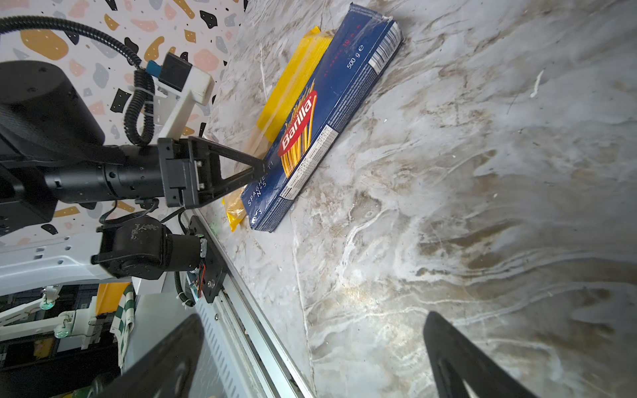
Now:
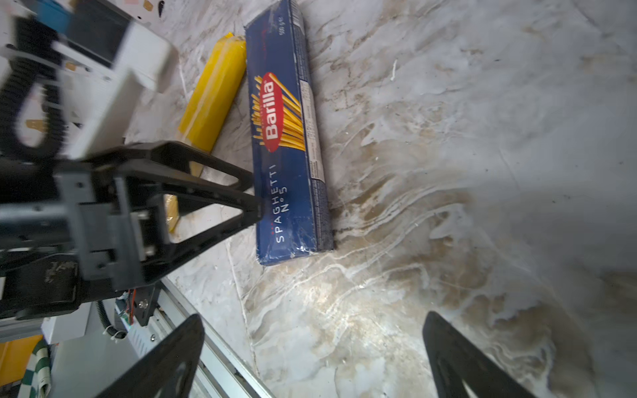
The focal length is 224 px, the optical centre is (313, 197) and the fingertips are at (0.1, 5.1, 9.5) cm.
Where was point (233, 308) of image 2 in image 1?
[294, 316]
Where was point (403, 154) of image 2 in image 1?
[539, 198]
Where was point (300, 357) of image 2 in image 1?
[364, 393]
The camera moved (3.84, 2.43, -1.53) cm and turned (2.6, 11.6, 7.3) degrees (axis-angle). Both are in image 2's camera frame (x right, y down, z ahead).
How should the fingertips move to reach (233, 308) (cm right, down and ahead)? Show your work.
Same point in image 1: (294, 316)
Lens distortion: small
With the camera's turn undone = (294, 316) rotated by (-2.6, -11.6, -7.3) degrees = (263, 338)
Parallax in x = 263 - 233 = 30 px
Pixels from centre = 263 - 313 = -50 px
Depth = (focal length * move right - pixels from centre * move ahead) / parallax = (224 * 3.84 - (-50) * (-1.53)) / 30 = (860.16 - 76.5) / 30 = 783.66 / 30 = 26.1 cm
Right of the camera: about -9.4 cm
Down from the camera: about 12.1 cm
Offset = (right, down, depth) - fingertips = (-9.4, 12.1, 26.1) - (0.1, 5.1, 9.5) = (-9.5, 7.0, 16.6) cm
Between the fingers? no
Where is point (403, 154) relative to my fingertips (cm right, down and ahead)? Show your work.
Same point in image 1: (539, 198)
Lens distortion: small
With the camera's turn undone = (539, 198) rotated by (-2.6, -11.6, -7.3) degrees = (461, 186)
Parallax in x = 461 - 403 = 58 px
Pixels from centre = 461 - 313 = 148 px
Depth = (focal length * move right - pixels from centre * move ahead) / parallax = (224 * 3.84 - 148 * (-1.53)) / 58 = (860.16 - (-226.44)) / 58 = 1086.6 / 58 = 18.7 cm
Right of the camera: about 7.6 cm
Down from the camera: about -3.4 cm
Offset = (right, down, depth) - fingertips = (7.6, -3.4, 18.7) - (0.1, 5.1, 9.5) = (7.5, -8.5, 9.2) cm
Between the fingers? no
